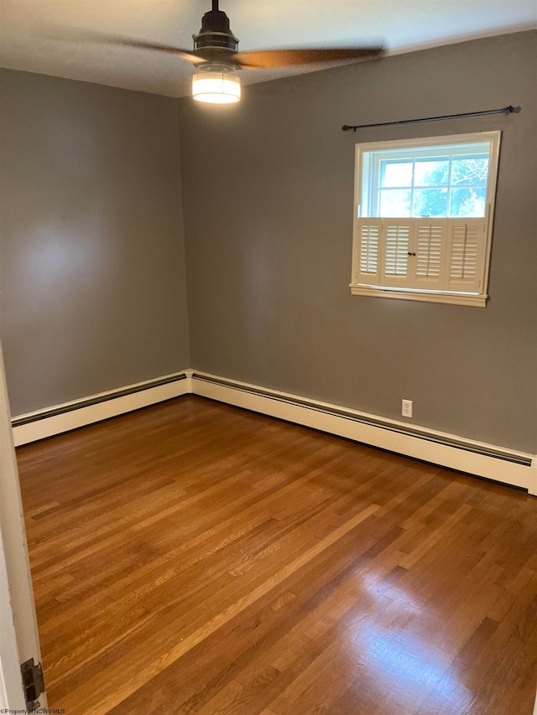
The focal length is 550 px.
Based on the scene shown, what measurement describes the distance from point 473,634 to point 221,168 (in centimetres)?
354

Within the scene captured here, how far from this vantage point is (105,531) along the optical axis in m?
2.84

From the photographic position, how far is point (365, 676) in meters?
1.94

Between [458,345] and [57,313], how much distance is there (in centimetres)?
274

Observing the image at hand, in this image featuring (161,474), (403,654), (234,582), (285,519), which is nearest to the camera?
(403,654)

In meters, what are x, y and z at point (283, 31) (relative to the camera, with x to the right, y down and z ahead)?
(0.07, -1.62, 2.74)

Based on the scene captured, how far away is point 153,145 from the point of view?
436 centimetres

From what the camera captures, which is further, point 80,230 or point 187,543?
point 80,230

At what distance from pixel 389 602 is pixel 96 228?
10.6 ft

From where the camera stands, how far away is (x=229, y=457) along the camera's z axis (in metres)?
3.69

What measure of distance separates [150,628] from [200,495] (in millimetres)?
1051

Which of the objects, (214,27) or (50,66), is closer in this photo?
(214,27)

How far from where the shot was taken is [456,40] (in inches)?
115

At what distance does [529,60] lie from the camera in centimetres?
277

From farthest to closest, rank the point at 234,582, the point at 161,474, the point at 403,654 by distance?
the point at 161,474 → the point at 234,582 → the point at 403,654

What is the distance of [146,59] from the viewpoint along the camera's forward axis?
128 inches

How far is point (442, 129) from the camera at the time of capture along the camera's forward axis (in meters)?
3.12

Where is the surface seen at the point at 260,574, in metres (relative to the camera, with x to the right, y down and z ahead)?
(-0.04, 0.98, 2.49)

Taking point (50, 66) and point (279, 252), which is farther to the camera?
point (279, 252)

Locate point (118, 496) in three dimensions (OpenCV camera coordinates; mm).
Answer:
(-869, 808, 3197)

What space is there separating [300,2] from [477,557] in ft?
8.53

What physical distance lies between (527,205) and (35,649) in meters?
2.93

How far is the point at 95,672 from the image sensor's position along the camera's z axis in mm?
1969
